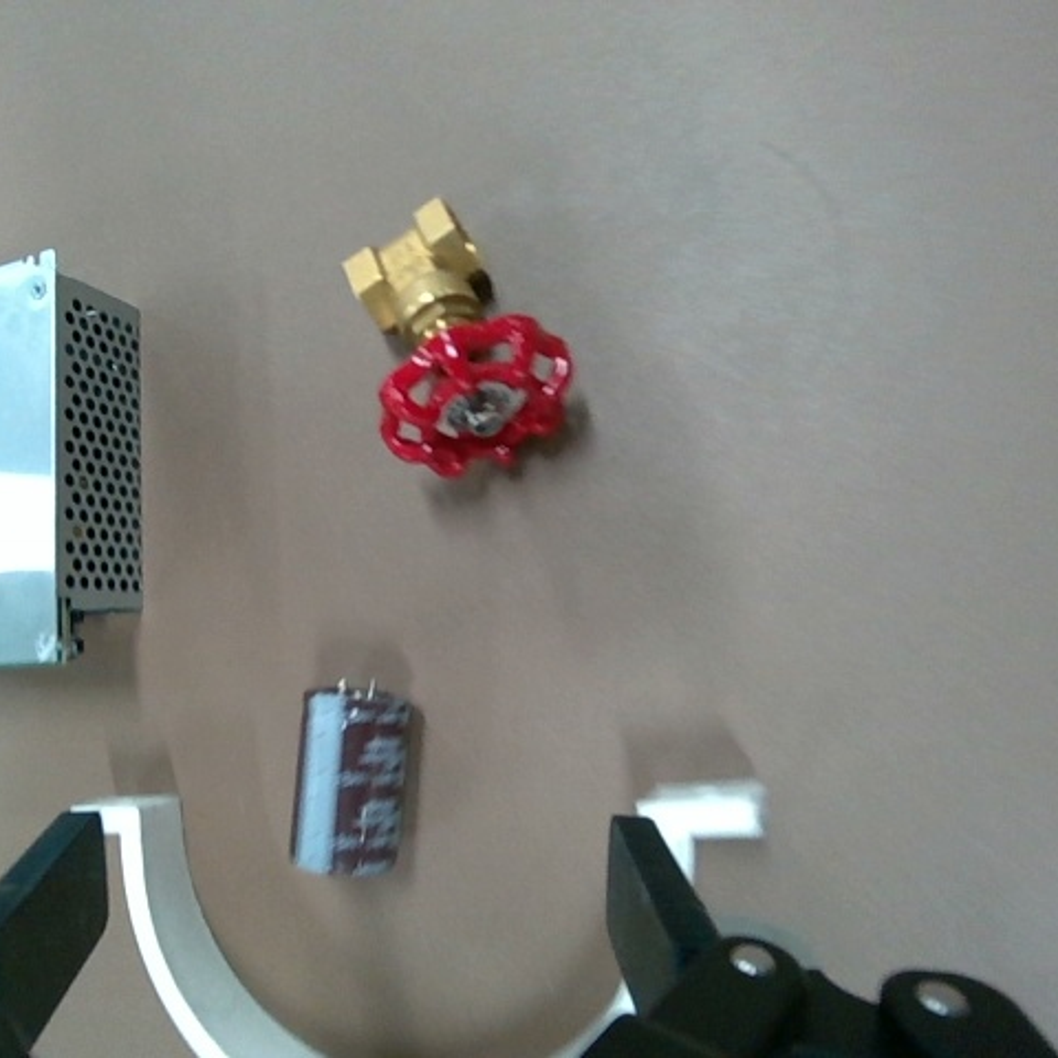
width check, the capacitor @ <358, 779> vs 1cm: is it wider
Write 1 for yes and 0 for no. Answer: 1
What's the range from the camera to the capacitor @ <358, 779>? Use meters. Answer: 0.234m
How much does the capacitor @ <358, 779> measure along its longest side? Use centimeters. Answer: 5.0cm
